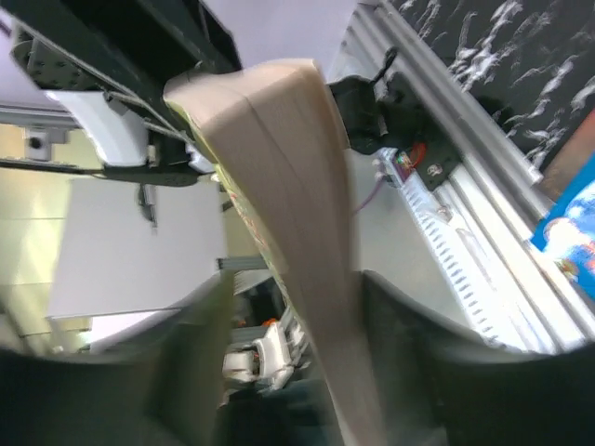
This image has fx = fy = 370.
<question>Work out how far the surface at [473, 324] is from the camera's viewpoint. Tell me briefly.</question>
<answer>About 17.3 inches.</answer>
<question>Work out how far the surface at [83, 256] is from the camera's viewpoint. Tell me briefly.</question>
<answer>About 91.8 inches.</answer>
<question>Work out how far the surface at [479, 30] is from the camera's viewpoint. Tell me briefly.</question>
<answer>About 16.7 inches.</answer>
